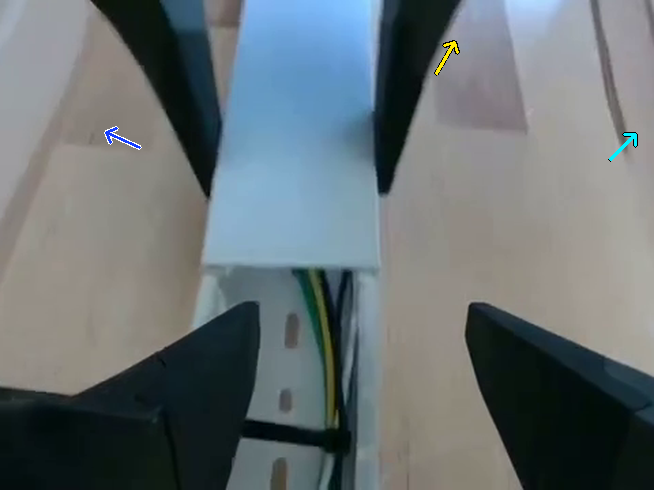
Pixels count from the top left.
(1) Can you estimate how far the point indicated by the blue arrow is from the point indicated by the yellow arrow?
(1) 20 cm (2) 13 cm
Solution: 1
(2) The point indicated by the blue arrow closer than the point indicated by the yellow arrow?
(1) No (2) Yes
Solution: 2
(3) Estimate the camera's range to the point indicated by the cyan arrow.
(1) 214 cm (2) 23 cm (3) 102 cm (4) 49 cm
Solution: 2
